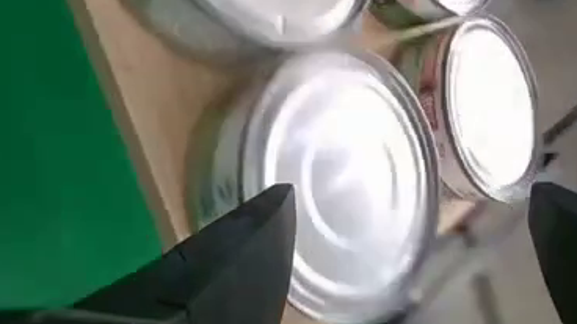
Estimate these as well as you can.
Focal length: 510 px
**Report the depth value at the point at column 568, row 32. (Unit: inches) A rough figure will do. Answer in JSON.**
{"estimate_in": 112}

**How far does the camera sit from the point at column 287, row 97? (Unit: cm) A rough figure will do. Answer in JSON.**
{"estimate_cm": 15}

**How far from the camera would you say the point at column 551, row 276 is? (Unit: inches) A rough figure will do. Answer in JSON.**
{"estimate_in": 4}

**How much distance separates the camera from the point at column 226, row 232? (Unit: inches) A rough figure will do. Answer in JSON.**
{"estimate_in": 3}

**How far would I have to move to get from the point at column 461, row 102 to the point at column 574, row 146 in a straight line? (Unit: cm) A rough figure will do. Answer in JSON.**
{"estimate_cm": 301}

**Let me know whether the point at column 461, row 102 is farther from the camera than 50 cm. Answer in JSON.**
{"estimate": false}

